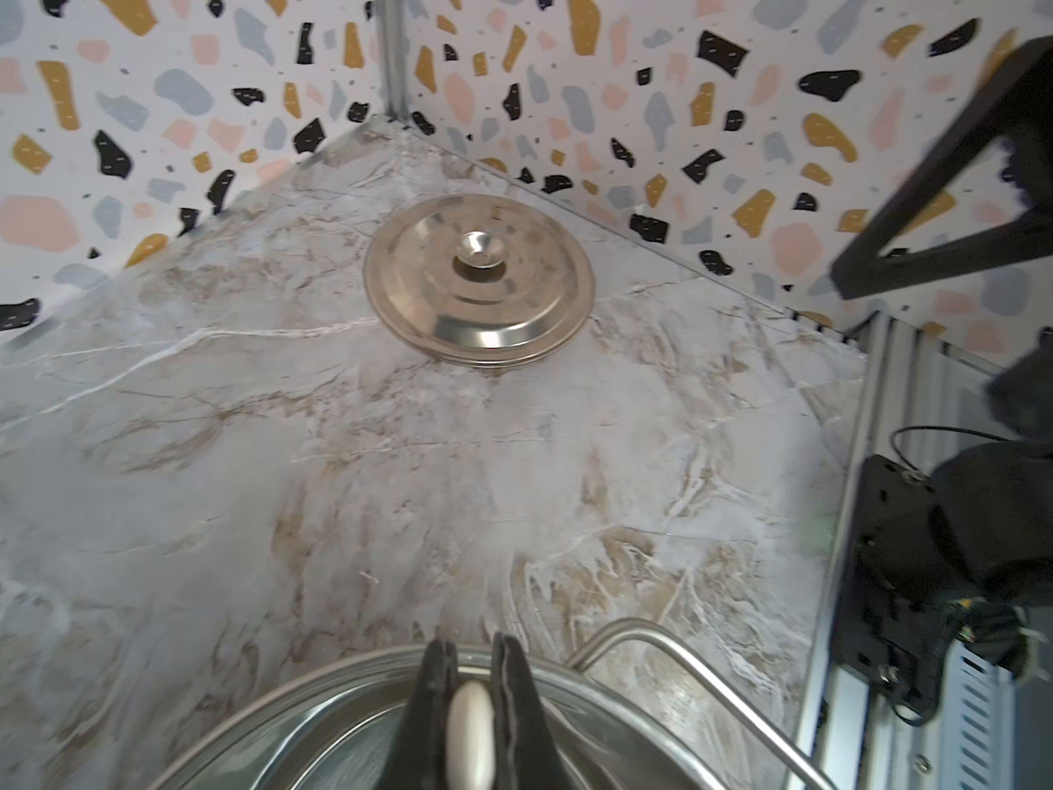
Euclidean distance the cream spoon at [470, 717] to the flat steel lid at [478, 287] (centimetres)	43.5
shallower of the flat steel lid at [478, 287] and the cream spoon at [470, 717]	cream spoon
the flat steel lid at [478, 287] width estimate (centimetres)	26.2
